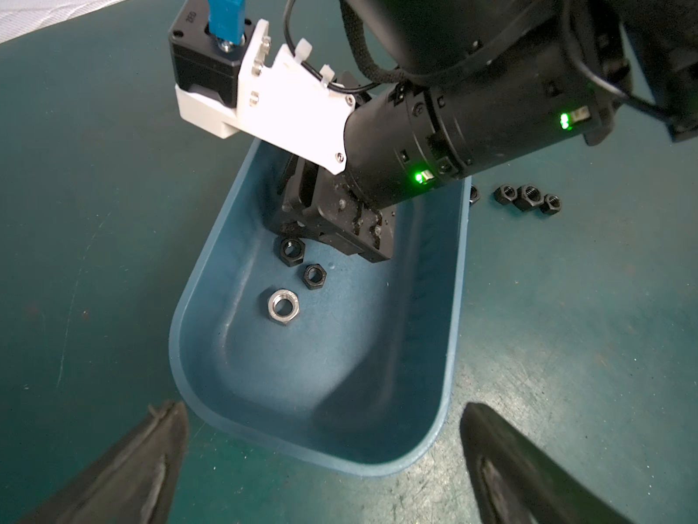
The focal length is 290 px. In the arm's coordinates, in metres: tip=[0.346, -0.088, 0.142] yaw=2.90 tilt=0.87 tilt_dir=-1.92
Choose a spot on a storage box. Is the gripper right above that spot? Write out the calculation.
Storage box: pixel (340, 349)
Going straight down, the gripper lands at: (302, 401)
Error right in the image ≈ 0.029 m
Error up in the image ≈ 0.033 m
Image right, in the arm's axes = (cos(yaw), sin(yaw)) = (cos(2.90), sin(2.90)) = (-0.971, 0.239)
Image up, in the arm's axes = (-sin(yaw), cos(yaw)) = (-0.239, -0.971)
Move = error right · image right + error up · image up = 0.029 · (-0.971, 0.239) + 0.033 · (-0.239, -0.971) = (-0.036, -0.025) m
Goal = tip + move = (0.346, -0.088) + (-0.036, -0.025) = (0.310, -0.113) m
Length of the move = √((-0.036)² + (-0.025)²) = 0.044 m
Lined up (within 0.02 m)? 0.044 ≥ 0.02, so no
